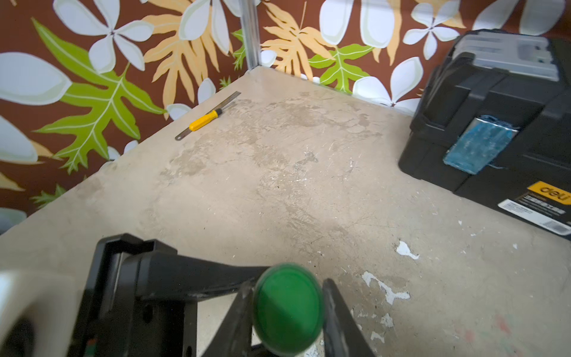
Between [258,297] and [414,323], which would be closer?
[258,297]

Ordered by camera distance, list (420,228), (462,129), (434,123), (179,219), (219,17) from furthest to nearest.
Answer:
(219,17)
(179,219)
(420,228)
(434,123)
(462,129)

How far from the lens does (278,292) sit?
8.9 centimetres

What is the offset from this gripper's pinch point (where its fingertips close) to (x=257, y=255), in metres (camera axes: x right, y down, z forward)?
(-0.042, 0.060, 0.210)

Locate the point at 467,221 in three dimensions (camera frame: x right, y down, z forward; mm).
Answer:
(299, 66, 325)

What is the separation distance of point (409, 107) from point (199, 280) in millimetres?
603

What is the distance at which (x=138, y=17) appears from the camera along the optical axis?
409mm

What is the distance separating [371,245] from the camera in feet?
1.01

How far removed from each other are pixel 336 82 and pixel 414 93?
0.683 feet

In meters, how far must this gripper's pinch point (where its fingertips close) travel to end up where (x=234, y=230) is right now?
0.25

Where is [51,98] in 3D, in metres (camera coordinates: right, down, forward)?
(-0.413, -0.132, 0.354)

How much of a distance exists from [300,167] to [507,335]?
34.7cm

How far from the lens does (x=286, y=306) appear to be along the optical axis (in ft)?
0.28

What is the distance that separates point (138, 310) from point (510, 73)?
410mm

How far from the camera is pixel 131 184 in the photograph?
0.39 m

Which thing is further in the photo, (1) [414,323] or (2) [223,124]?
(2) [223,124]

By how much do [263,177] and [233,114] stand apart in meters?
0.22

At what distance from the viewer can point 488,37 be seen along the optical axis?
29.7cm

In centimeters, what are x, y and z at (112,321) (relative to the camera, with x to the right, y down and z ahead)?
(-7.7, 5.9, 8.9)

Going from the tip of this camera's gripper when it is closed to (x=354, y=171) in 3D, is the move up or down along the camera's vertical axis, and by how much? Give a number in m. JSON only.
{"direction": "up", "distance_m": 0.063}

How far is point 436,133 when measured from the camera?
0.29 metres

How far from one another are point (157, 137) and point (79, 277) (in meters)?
0.29

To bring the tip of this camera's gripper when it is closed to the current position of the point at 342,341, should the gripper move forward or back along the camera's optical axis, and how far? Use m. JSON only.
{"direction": "back", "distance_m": 0.033}

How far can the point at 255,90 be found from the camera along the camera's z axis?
582 mm

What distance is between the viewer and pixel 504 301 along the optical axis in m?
0.26

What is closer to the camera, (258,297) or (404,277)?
(258,297)

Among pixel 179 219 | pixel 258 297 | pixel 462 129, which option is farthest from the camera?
pixel 179 219
